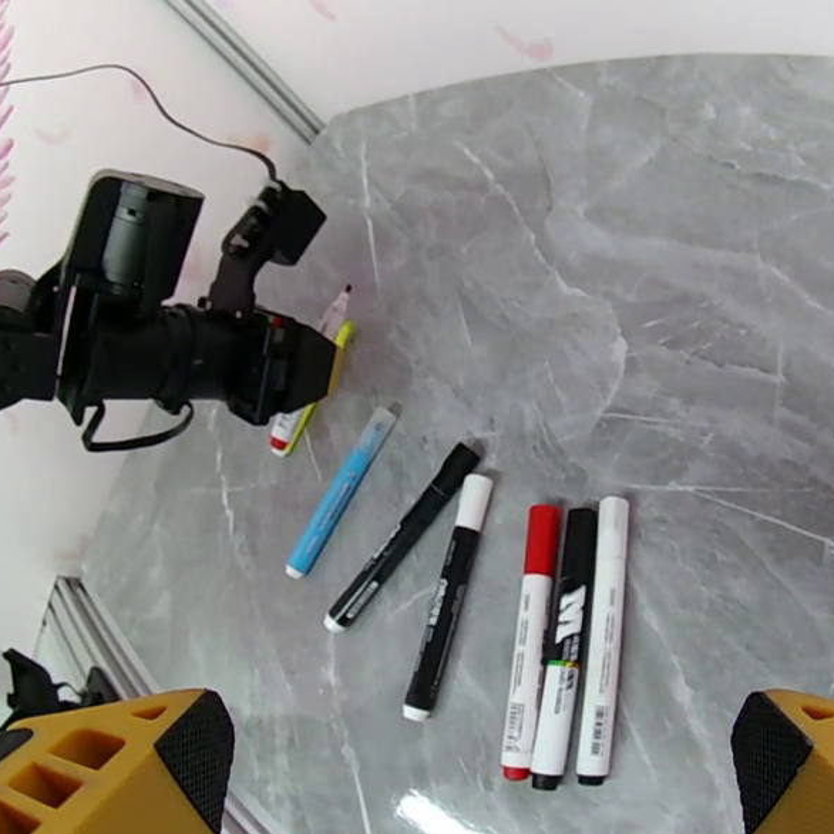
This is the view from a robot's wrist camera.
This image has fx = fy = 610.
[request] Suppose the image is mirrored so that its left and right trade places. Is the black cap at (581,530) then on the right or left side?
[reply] Left
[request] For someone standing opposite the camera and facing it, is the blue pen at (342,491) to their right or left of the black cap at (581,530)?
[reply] Right
